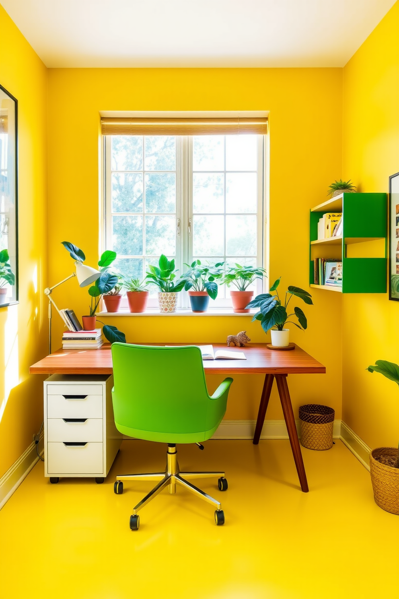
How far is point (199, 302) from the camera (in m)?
2.969
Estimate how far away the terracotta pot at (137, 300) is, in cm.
296.1
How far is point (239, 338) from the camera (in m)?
2.826
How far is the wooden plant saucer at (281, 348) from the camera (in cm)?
275.2
